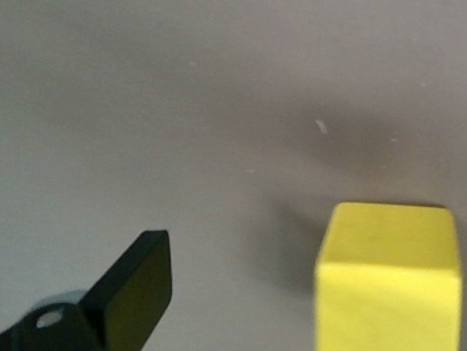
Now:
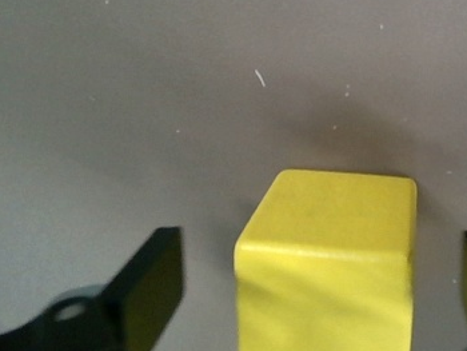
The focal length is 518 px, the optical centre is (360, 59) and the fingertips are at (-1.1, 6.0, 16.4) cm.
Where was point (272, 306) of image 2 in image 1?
[346, 315]
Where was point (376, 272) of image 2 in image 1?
[429, 286]
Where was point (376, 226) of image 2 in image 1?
[426, 248]
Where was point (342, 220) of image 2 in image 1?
[397, 244]
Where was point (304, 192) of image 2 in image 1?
[363, 221]
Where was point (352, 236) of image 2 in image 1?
[408, 257]
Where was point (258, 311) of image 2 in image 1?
[334, 320]
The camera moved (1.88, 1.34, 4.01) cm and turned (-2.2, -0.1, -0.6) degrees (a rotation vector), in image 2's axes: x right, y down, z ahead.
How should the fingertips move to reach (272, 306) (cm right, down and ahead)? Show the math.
Match in image 1: (346, 315)
Lens distortion: small
Without the rotation = (346, 315) rotated by (2.2, 0.1, 0.6) degrees = (345, 291)
Parallax in x = 345 - 272 = 73 px
Pixels from centre = 345 - 360 = -15 px
Depth = (focal length × move right - pixels from centre × move ahead) / parallax = (518 × 1.88 - (-15) × 4.01) / 73 = (973.84 - (-60.15)) / 73 = 1033.99 / 73 = 14.2 cm
Right of the camera = (x - centre x) × depth / focal length = (272 - 360) × 14.2 / 518 = -2.4 cm
Down from the camera = (y - centre y) × depth / focal length = (306 - 59) × 14.2 / 518 = 6.8 cm
Offset = (right, down, depth) - fingertips = (-2.4, 6.8, 14.2) - (-1.1, 6.0, 16.4) = (-1.3, 0.8, -2.2) cm
If I closed now, would that point be between the fingertips? yes
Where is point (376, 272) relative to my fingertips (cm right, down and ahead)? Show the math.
Match in image 1: (429, 286)
Lens distortion: small
Without the rotation = (429, 286) rotated by (2.2, 0.1, 0.6) degrees = (427, 263)
Parallax in x = 427 - 376 = 51 px
Pixels from centre = 427 - 360 = 67 px
Depth = (focal length × move right - pixels from centre × move ahead) / parallax = (518 × 1.88 - 67 × 4.01) / 51 = (973.84 - 268.67) / 51 = 705.17 / 51 = 13.8 cm
Right of the camera = (x - centre x) × depth / focal length = (376 - 360) × 13.8 / 518 = 0.4 cm
Down from the camera = (y - centre y) × depth / focal length = (272 - 59) × 13.8 / 518 = 5.7 cm
Offset = (right, down, depth) - fingertips = (0.4, 5.7, 13.8) - (-1.1, 6.0, 16.4) = (1.5, -0.3, -2.6) cm
If I closed now, would that point be between the fingertips? maybe
